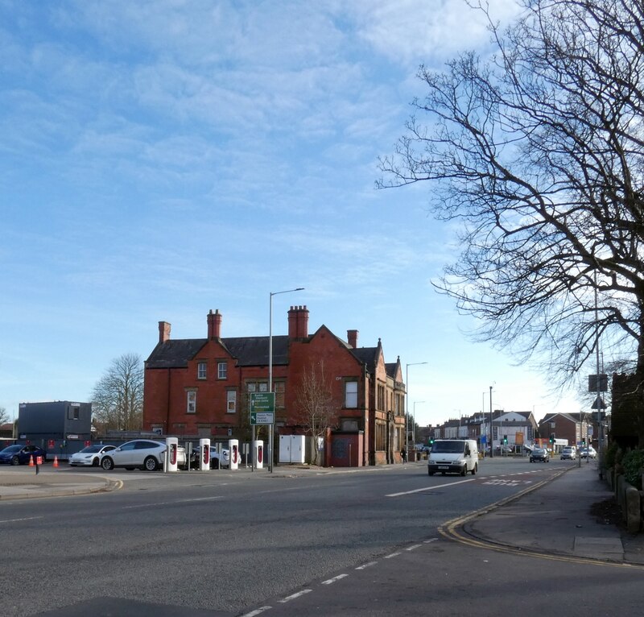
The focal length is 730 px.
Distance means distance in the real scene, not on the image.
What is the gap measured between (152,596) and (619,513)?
12.3 meters

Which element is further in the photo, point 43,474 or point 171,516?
point 43,474

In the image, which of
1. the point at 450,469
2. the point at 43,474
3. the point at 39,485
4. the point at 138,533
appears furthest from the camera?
the point at 450,469

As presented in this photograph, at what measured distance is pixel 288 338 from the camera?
6144 centimetres

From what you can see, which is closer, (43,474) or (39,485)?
(39,485)

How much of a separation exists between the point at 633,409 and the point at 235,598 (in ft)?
60.5

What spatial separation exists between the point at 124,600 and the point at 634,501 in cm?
944

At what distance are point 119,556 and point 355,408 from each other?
4874cm

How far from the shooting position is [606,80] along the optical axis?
13.0 meters

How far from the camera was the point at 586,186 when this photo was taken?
1325cm

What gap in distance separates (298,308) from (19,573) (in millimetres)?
52540

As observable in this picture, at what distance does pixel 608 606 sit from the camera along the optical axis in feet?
24.3

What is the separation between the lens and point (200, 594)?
7.68 meters

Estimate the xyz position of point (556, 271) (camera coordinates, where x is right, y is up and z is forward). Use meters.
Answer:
(4.62, 0.74, 14.46)

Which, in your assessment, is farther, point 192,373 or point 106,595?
point 192,373

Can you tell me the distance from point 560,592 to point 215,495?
14.5 meters

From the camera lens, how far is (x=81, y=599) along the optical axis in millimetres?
7312

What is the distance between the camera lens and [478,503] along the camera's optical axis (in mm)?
20312

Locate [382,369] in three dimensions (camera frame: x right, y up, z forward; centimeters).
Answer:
(532, -532, 6419)

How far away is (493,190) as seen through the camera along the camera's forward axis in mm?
14289

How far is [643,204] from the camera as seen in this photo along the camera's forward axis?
41.8 feet

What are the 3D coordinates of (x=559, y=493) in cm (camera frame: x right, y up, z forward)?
(778, -606, 2408)

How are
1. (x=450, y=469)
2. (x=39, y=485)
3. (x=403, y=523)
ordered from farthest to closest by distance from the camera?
(x=450, y=469)
(x=39, y=485)
(x=403, y=523)
